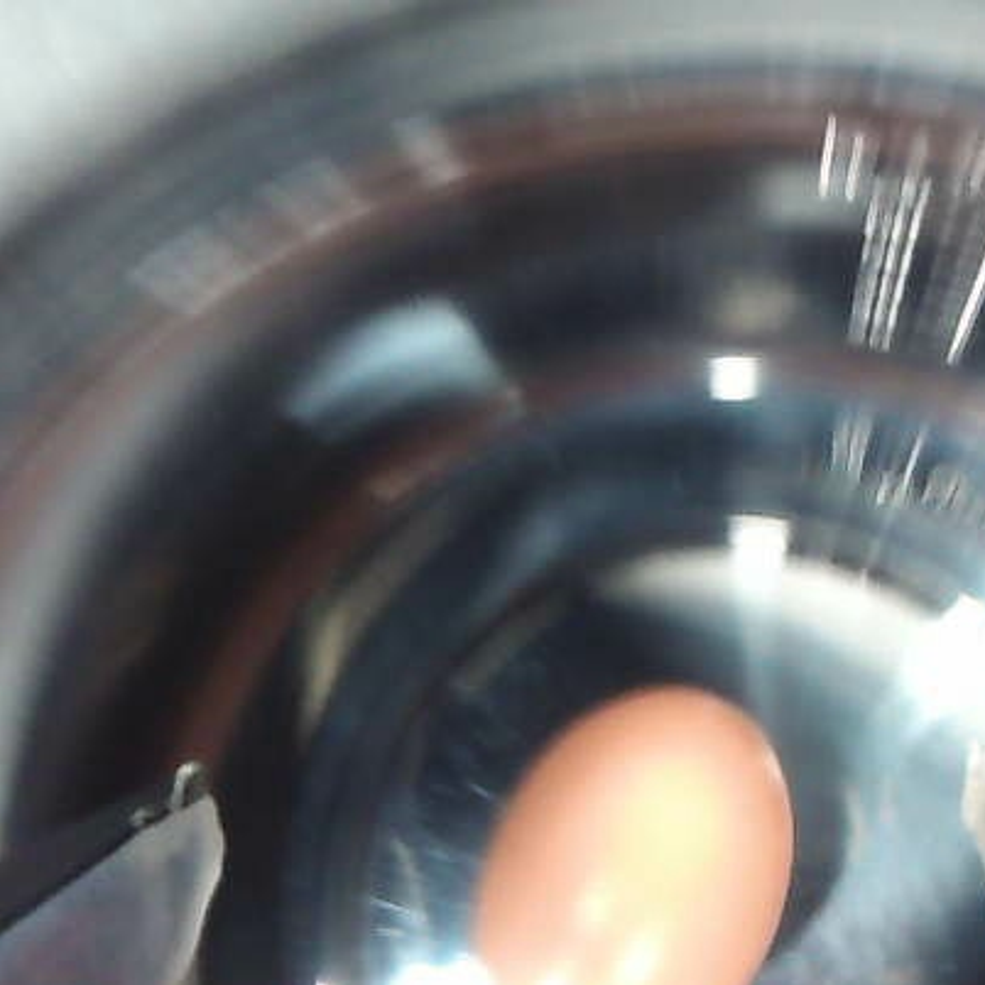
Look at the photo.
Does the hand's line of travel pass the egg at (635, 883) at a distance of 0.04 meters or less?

Yes

